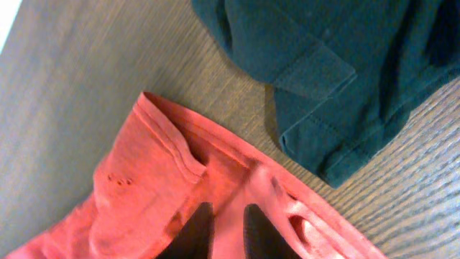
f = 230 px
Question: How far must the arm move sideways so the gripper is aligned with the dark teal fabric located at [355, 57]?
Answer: 0.067 metres to the right

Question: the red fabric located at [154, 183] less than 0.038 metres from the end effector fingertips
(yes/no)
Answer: No

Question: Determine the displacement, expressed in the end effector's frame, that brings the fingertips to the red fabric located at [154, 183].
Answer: 0.052 metres to the left, 0.031 metres down, 0.060 metres forward

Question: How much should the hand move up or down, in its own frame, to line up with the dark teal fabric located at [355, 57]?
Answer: 0.054 metres up

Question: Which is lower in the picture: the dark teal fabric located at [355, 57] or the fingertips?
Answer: The fingertips

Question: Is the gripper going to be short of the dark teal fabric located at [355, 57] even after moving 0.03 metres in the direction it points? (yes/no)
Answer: Yes

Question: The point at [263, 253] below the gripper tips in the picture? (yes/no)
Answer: Yes

